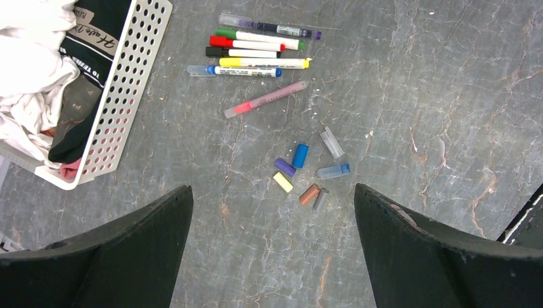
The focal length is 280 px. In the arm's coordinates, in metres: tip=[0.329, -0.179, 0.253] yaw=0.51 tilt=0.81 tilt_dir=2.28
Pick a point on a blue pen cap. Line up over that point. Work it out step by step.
Blue pen cap: pixel (298, 160)
Spot straight below the gripper: (309, 152)
Gap right in the picture ≈ -0.013 m
Gap up in the picture ≈ -0.010 m
Picture right, in the arm's axes = (cos(yaw), sin(yaw)) = (cos(0.51), sin(0.51)) = (0.873, 0.488)
Picture up, in the arm's axes = (-sin(yaw), cos(yaw)) = (-0.488, 0.873)
Move = gap right × picture right + gap up × picture up = -0.013 × (0.873, 0.488) + (-0.010) × (-0.488, 0.873) = (-0.006, -0.015) m
New position = tip + move = (0.329, -0.179) + (-0.006, -0.015) = (0.323, -0.194) m
Length of the move = √((-0.006)² + (-0.015)²) = 0.016 m
Already lined up (within 0.02 m)? 0.016 < 0.02, so yes
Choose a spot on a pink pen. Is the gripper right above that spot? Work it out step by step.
Pink pen: pixel (296, 86)
Spot straight below the gripper: (309, 152)
Gap right in the picture ≈ -0.016 m
Gap up in the picture ≈ 0.088 m
Picture right, in the arm's axes = (cos(yaw), sin(yaw)) = (cos(0.51), sin(0.51)) = (0.873, 0.488)
Picture up, in the arm's axes = (-sin(yaw), cos(yaw)) = (-0.488, 0.873)
Move = gap right × picture right + gap up × picture up = -0.016 × (0.873, 0.488) + 0.088 × (-0.488, 0.873) = (-0.057, 0.069) m
New position = tip + move = (0.329, -0.179) + (-0.057, 0.069) = (0.272, -0.110) m
Length of the move = √((-0.057)² + 0.069²) = 0.089 m
Lined up (within 0.02 m)? 0.089 ≥ 0.02, so no
